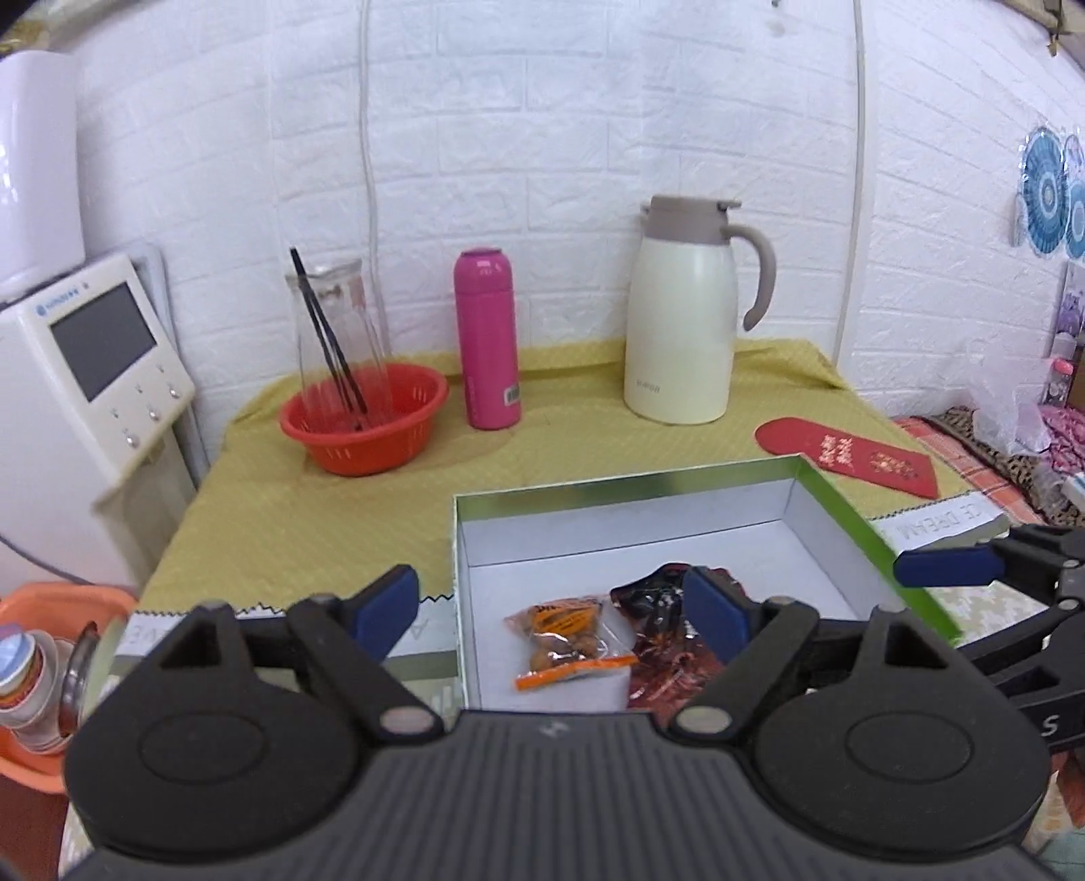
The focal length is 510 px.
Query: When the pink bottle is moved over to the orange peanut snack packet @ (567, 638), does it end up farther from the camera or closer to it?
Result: closer
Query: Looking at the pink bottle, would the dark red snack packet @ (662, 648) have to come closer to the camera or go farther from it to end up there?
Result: farther
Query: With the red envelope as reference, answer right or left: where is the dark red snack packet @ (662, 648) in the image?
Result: left
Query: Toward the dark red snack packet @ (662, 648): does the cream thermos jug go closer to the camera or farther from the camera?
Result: closer
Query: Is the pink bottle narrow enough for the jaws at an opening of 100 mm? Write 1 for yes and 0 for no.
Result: 1
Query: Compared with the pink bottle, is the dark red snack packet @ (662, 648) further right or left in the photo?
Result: right
